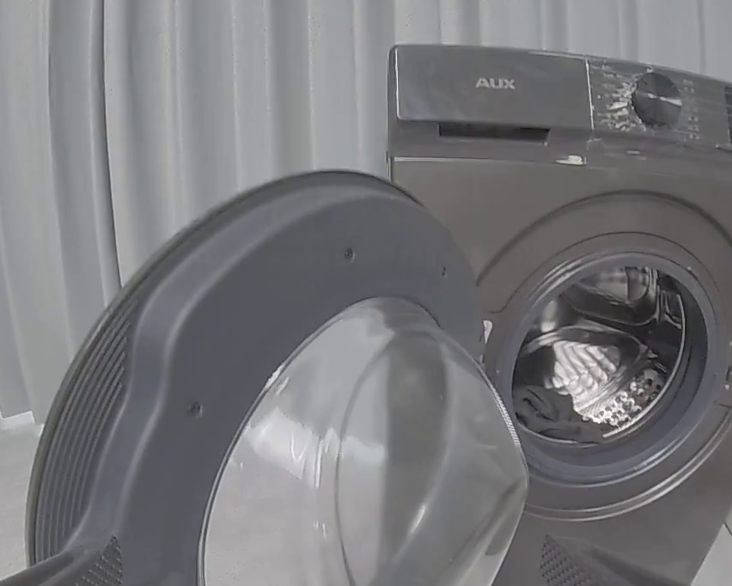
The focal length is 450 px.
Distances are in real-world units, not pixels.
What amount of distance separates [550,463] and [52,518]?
1.951 ft

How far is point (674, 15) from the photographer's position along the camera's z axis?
89.7 cm

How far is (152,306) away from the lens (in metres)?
0.191

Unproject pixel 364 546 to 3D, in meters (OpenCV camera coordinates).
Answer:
(0.001, 0.145, 0.234)

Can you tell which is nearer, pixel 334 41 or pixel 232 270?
pixel 232 270

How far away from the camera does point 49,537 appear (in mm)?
158

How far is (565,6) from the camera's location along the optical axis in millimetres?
927

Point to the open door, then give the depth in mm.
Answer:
[273,453], 231 mm

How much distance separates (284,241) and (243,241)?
0.94 inches

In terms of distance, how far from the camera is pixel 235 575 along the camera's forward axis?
0.737 feet

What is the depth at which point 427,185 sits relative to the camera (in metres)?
0.489

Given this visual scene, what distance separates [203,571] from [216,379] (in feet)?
0.387

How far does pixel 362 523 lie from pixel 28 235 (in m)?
1.196

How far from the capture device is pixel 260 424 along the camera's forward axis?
9.10 inches

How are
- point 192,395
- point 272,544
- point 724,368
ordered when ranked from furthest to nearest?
point 724,368 → point 272,544 → point 192,395

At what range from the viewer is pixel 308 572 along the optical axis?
22.0cm

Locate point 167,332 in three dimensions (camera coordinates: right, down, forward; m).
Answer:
(-0.088, 0.017, 0.186)
